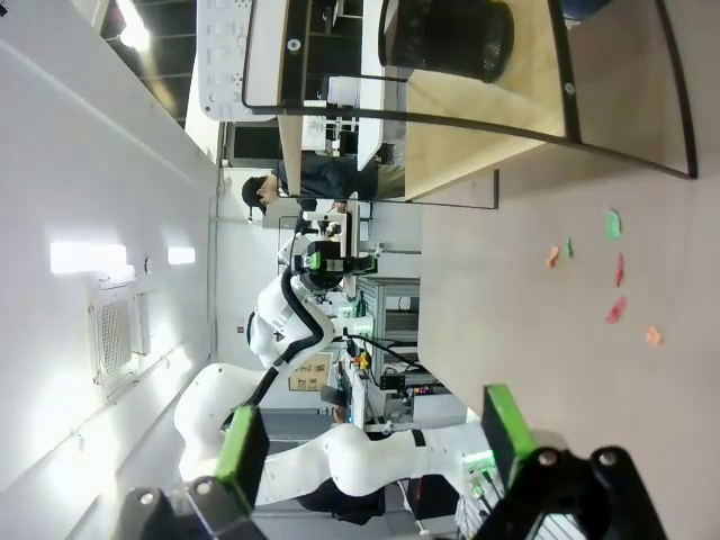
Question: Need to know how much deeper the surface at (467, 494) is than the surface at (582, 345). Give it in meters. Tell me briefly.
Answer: That's about 0.44m.

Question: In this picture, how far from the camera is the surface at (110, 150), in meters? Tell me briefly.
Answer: Looks like 2.49m.

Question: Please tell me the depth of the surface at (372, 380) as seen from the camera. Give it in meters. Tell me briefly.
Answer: About 2.32m.

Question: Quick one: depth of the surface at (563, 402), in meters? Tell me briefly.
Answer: About 0.45m.

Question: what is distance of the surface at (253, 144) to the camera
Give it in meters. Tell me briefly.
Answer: I'd estimate 5.13m.

